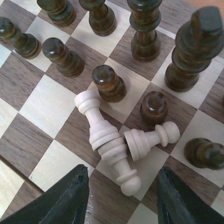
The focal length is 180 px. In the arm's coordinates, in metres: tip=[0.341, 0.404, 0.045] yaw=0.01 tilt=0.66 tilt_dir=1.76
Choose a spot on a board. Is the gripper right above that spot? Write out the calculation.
Board: pixel (52, 109)
Going straight down, the gripper lands at: (124, 173)
Offset right in the image ≈ -0.046 m
Offset up in the image ≈ 0.036 m
Image right, in the arm's axes = (cos(yaw), sin(yaw)) = (cos(0.01), sin(0.01)) = (1.000, 0.010)
Image up, in the arm's axes = (-sin(yaw), cos(yaw)) = (-0.010, 1.000)
Move = offset right · image right + offset up · image up = -0.046 · (1.000, 0.010) + 0.036 · (-0.010, 1.000) = (-0.046, 0.036) m
New position = tip + move = (0.341, 0.404) + (-0.046, 0.036) = (0.295, 0.440) m
Distance to move = √((-0.046)² + 0.036²) = 0.058 m
Lined up (within 0.02 m)? 0.058 ≥ 0.02, so no
